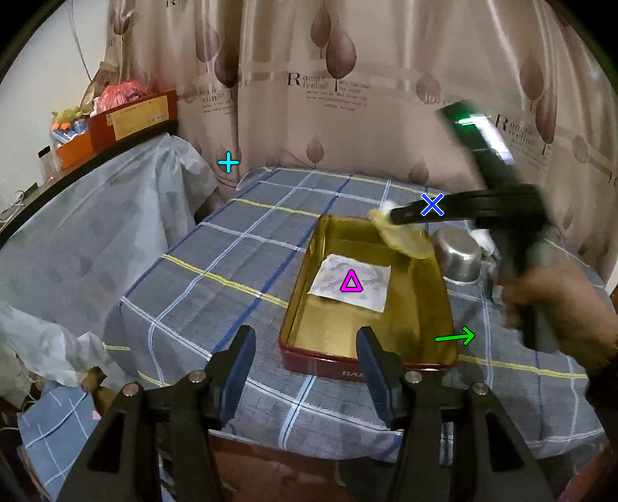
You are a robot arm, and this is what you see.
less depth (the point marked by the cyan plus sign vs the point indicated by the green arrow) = The point indicated by the green arrow.
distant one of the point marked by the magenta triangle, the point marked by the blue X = The point marked by the magenta triangle.
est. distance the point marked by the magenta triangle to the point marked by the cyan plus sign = 535 mm.
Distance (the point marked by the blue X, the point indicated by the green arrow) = 203 mm.
